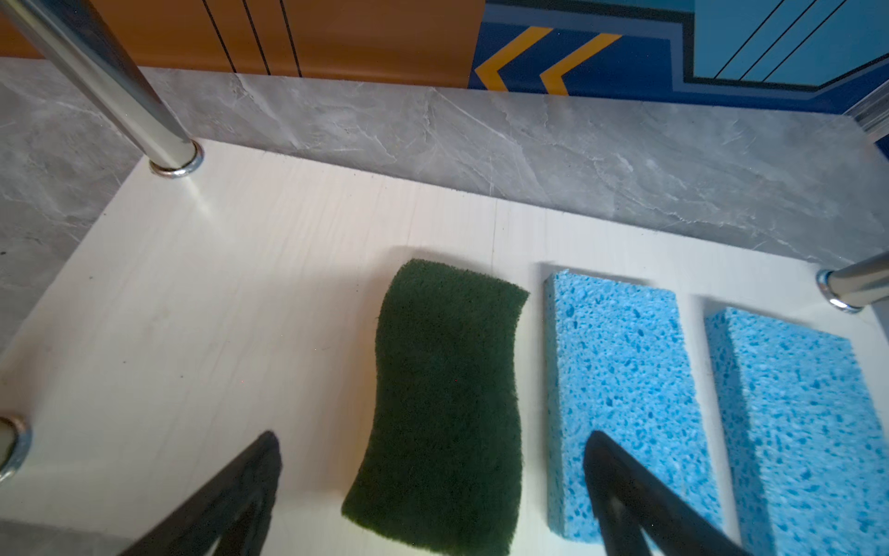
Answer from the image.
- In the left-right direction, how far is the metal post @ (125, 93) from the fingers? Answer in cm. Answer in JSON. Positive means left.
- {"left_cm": 15.5}
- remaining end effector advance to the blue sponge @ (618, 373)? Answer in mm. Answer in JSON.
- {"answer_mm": 60}
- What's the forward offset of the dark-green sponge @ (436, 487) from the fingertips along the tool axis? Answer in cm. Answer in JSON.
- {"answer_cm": 1.4}
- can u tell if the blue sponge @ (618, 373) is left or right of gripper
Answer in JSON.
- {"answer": "right"}
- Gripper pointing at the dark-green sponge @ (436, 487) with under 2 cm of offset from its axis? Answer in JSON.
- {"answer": false}
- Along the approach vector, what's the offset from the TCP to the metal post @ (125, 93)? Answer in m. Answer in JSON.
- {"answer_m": 0.120}
